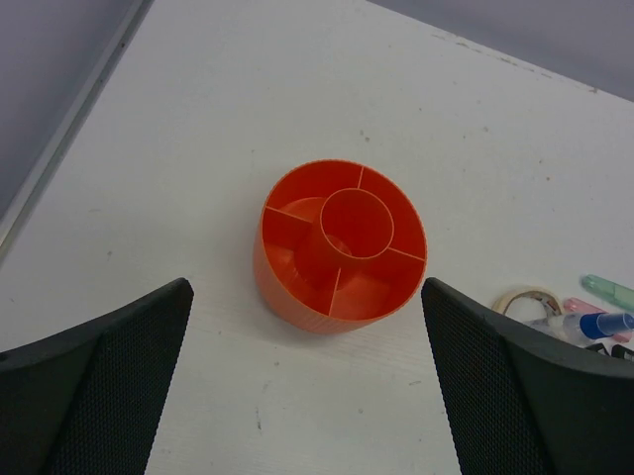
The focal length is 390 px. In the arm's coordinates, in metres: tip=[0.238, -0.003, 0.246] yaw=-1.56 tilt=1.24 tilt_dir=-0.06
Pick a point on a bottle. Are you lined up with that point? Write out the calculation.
Bottle: at (578, 329)
Spot straight below the gripper: (260, 360)
Offset right in the image ≈ 0.288 m
Offset up in the image ≈ 0.026 m
Image right, in the arm's axes = (cos(yaw), sin(yaw)) = (cos(-1.56), sin(-1.56)) = (0.011, -1.000)
Image up, in the arm's axes = (-sin(yaw), cos(yaw)) = (1.000, 0.011)
Move = offset right × image right + offset up × image up = 0.288 × (0.011, -1.000) + 0.026 × (1.000, 0.011) = (0.029, -0.288) m
Goal = tip + move = (0.238, -0.003) + (0.029, -0.288) = (0.267, -0.291) m
Length of the move = √(0.029² + (-0.288)²) = 0.289 m
Lined up (within 0.02 m)? 0.289 ≥ 0.02, so no
